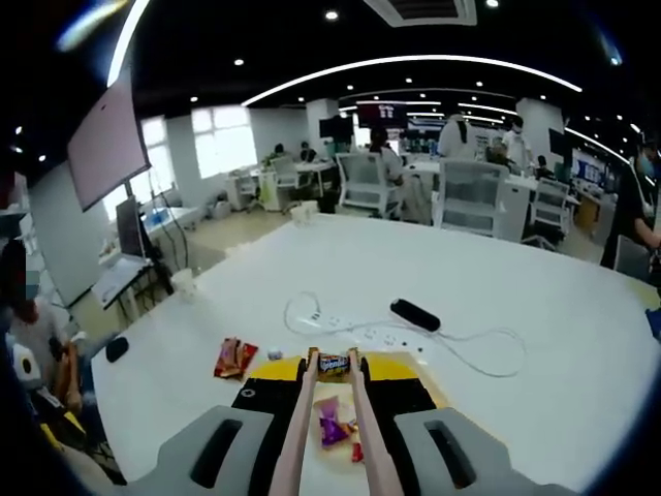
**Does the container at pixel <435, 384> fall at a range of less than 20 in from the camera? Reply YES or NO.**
YES.

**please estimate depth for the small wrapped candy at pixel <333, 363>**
10.9 cm.

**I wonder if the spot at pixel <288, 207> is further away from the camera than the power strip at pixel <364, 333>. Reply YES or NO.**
YES.

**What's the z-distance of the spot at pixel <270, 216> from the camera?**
372.5 cm.

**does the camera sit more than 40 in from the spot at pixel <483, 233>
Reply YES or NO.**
YES.

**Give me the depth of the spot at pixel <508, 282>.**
46.0 cm.

